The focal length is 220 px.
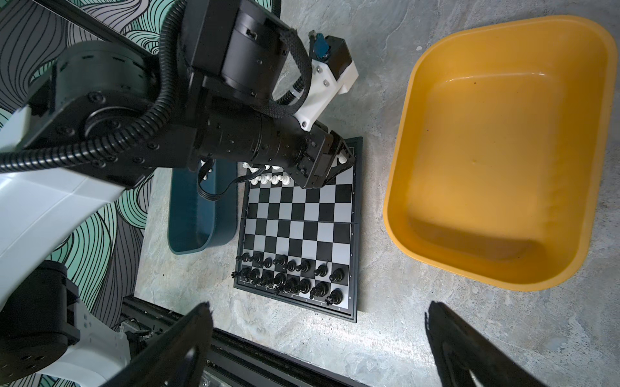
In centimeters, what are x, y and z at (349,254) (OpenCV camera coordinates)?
(4.3, 8.7, 31.3)

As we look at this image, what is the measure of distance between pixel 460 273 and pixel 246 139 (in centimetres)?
23.3

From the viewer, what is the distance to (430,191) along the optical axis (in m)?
0.291

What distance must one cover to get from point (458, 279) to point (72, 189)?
365 mm

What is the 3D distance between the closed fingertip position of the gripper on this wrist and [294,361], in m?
0.338

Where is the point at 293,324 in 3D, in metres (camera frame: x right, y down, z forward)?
(-0.044, 0.211, 0.364)

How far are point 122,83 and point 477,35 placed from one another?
1.078 ft

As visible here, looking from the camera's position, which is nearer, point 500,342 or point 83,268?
point 500,342

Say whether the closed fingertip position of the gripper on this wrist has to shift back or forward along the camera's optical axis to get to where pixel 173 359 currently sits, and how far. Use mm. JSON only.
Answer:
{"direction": "back", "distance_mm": 23}

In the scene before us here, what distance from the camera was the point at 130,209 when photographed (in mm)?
698

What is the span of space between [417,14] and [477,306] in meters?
0.400

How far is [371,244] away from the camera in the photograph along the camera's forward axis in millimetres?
320

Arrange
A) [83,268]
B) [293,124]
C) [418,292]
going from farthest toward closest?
[83,268], [418,292], [293,124]

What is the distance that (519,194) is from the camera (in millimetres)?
245

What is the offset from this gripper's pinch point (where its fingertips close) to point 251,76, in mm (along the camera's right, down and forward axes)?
(-49, -130, 67)

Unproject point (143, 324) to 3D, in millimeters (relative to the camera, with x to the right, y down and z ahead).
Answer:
(-475, 340, 587)

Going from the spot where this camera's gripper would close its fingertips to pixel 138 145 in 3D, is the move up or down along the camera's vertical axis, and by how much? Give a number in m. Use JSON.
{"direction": "up", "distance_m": 0.078}

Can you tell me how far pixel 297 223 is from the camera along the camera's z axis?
368mm

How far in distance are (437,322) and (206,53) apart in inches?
7.52

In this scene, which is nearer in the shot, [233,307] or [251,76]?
[251,76]

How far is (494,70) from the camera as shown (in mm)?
272

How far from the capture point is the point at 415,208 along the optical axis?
0.296m

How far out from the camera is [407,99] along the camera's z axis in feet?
0.863

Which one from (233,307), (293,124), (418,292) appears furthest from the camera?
(233,307)

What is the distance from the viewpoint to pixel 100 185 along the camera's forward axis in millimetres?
149

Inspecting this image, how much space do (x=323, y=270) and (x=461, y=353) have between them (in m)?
0.261

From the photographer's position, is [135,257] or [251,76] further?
[135,257]
